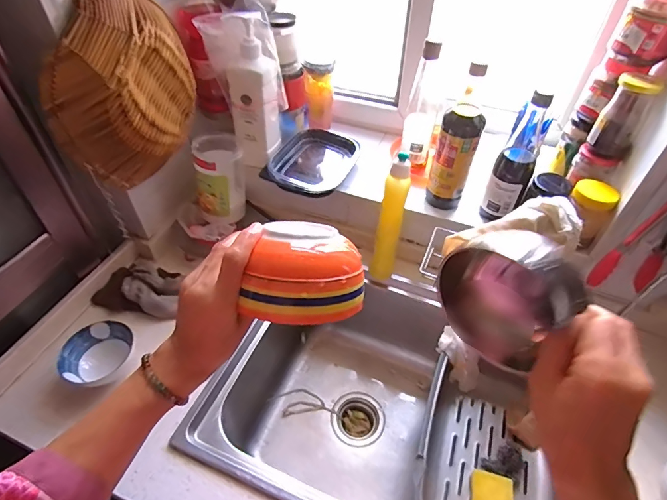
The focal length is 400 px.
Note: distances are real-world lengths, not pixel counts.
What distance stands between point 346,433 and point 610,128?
2.403 ft

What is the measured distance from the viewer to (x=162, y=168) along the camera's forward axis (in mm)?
812

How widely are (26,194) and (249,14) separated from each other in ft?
1.917

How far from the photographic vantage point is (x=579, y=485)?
0.268 meters

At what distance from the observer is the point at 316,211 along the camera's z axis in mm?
916

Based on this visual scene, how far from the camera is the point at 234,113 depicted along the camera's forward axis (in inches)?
31.40

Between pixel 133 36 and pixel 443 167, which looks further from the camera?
pixel 443 167

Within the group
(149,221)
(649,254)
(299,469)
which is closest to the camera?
(649,254)

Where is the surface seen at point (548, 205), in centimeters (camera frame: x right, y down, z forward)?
(25.5, -5.2, 47.6)

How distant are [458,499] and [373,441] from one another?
203mm

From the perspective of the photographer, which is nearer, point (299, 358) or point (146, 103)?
point (146, 103)

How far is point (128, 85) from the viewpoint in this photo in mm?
608

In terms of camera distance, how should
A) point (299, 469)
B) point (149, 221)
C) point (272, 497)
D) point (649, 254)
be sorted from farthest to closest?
1. point (149, 221)
2. point (299, 469)
3. point (649, 254)
4. point (272, 497)

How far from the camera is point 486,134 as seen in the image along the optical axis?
0.830 m

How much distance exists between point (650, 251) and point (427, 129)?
44.5cm

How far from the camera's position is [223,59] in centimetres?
76.2

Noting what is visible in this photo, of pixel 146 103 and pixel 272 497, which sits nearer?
pixel 272 497

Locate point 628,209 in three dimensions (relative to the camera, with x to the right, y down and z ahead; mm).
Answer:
(465, -64, 630)

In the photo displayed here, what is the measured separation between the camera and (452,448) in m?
0.694

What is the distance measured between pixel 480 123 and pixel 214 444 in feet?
2.203

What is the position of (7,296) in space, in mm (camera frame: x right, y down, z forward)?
(-530, 75, 650)

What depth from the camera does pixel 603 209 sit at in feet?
2.167

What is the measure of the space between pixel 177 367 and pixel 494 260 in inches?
11.22
